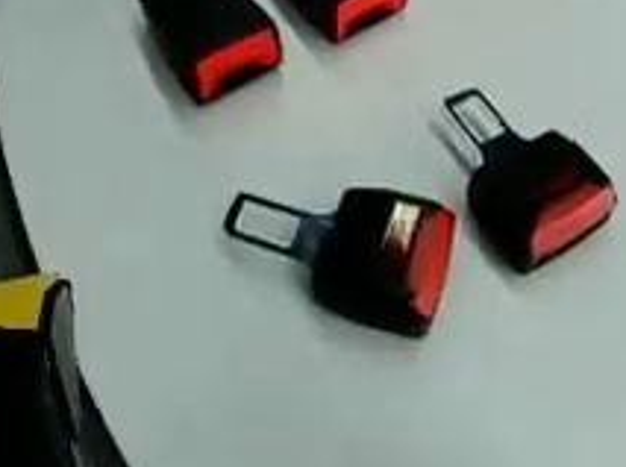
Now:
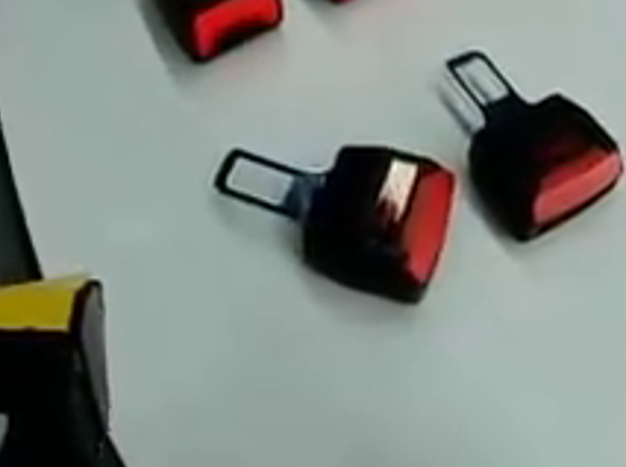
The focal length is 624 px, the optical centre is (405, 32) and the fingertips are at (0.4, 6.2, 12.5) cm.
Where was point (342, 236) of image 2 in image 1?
[350, 278]
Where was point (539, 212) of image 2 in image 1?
[536, 247]
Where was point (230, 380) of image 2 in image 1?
[245, 416]
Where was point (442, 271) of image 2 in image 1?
[445, 307]
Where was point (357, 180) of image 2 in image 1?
[363, 223]
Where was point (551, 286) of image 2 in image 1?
[549, 317]
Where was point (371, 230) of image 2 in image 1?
[379, 271]
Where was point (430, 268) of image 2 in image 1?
[434, 305]
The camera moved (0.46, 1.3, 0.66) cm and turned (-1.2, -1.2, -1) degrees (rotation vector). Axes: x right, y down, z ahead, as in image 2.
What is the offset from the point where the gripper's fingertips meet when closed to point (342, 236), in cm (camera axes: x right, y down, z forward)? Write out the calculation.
Match in image 1: (350, 278)
Lens distortion: too large to triangulate
Depth by eye ≈ 21.2 cm
Right of the camera ≈ -2.2 cm
Down from the camera ≈ 7.2 cm
Offset = (right, down, depth) - fingertips = (-2.2, 7.2, 21.2) - (0.4, 6.2, 12.5) = (-2.6, 1.0, 8.7) cm
Would the fingertips close on that exact spot? no
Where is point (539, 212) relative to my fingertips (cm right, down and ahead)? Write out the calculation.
Match in image 1: (536, 247)
Lens distortion: too large to triangulate
Depth by eye ≈ 22.8 cm
Right of the camera ≈ 5.1 cm
Down from the camera ≈ 6.9 cm
Offset = (right, down, depth) - fingertips = (5.1, 6.9, 22.8) - (0.4, 6.2, 12.5) = (4.7, 0.7, 10.3) cm
Would the fingertips close on that exact spot? no
